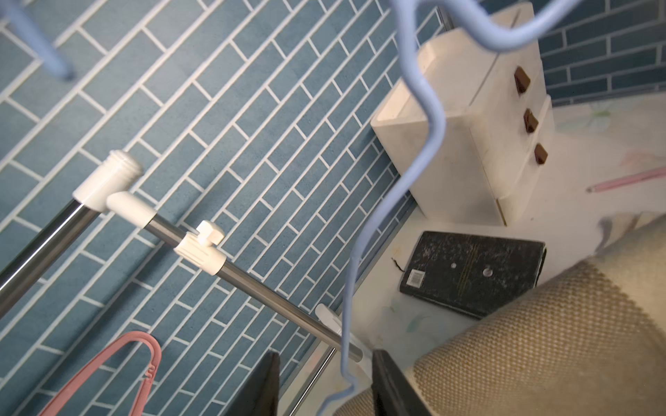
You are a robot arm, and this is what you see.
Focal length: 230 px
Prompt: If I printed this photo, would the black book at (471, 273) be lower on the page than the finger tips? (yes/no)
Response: no

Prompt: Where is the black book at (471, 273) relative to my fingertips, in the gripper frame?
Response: 270 millimetres to the right; 184 millimetres down; 281 millimetres forward

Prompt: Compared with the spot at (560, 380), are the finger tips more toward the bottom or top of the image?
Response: top

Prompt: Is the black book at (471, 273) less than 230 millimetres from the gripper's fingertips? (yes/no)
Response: no

